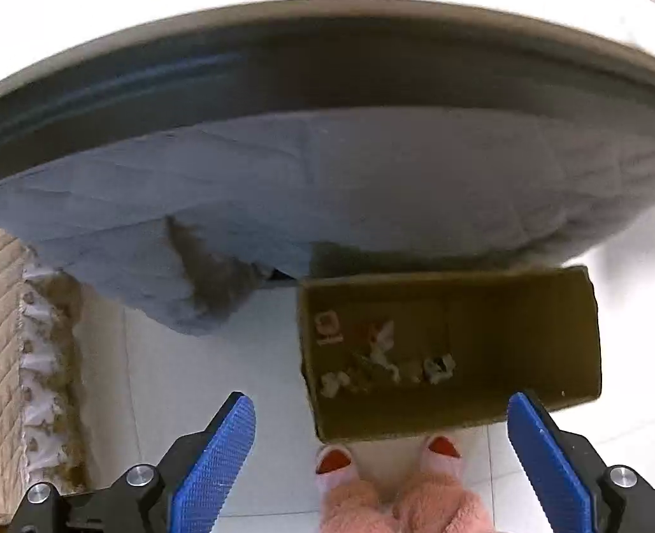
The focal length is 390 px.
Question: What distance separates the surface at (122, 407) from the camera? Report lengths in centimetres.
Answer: Depth: 76.2 centimetres.

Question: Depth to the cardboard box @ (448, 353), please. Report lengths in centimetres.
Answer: Around 76.4 centimetres.

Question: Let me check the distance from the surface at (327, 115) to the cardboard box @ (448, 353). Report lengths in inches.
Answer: About 26.6 inches, straight-line.

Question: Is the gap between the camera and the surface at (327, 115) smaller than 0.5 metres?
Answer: yep

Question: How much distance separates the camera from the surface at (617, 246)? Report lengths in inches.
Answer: Around 33.5 inches.

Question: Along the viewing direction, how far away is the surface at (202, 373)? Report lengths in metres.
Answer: It's about 0.784 metres away.

